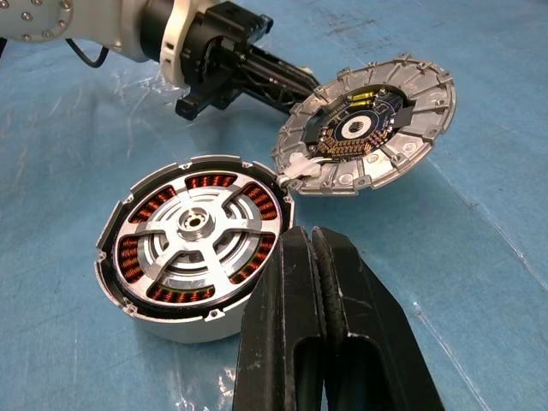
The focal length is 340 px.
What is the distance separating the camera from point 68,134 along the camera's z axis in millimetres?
279

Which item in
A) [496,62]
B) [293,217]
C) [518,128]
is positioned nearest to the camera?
[293,217]

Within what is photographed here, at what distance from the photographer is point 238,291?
5.48 inches

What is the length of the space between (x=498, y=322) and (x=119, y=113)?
11.95 inches

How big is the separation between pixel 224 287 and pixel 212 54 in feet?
0.473

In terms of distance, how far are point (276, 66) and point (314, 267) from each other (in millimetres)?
172

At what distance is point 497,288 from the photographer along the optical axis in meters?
0.162

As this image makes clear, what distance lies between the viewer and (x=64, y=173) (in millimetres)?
247

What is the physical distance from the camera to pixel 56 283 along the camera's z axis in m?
0.188

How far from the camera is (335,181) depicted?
0.152 metres

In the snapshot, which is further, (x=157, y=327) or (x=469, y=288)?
(x=469, y=288)

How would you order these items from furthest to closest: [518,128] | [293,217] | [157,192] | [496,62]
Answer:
[496,62]
[518,128]
[157,192]
[293,217]

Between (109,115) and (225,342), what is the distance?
0.746ft

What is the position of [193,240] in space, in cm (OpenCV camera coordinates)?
(-3.5, 1.5, 15.4)

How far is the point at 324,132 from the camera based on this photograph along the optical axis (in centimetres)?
18.5

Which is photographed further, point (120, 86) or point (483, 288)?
point (120, 86)

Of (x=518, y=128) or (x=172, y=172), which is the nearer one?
(x=172, y=172)

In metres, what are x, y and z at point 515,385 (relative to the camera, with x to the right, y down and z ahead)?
(0.100, 0.073, 0.137)

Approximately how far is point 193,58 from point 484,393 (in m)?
0.223

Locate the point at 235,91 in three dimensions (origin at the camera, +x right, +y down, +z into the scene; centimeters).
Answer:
(-2.3, -7.8, 22.9)

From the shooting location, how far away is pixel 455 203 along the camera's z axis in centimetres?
19.5

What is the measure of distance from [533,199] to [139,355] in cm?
23.0

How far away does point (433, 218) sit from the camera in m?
0.190
